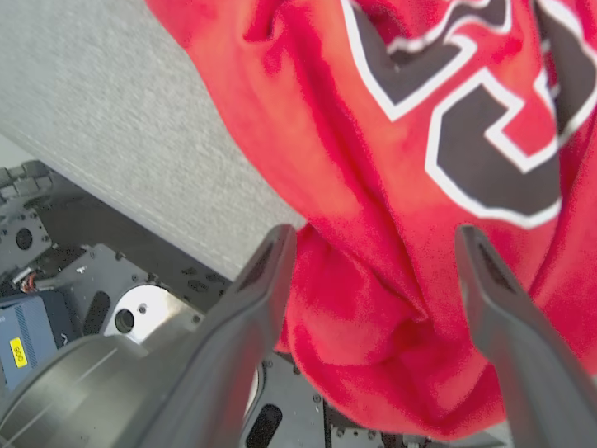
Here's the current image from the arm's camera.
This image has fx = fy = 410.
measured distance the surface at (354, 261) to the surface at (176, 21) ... 10.9 centimeters
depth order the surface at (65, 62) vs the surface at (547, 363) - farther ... the surface at (65, 62)
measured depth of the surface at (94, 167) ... 19.4 centimeters
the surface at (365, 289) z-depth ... 14.4 centimeters
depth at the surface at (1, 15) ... 19.1 centimeters
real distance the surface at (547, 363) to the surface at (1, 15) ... 24.4 centimeters
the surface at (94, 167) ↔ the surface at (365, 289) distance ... 13.4 centimeters
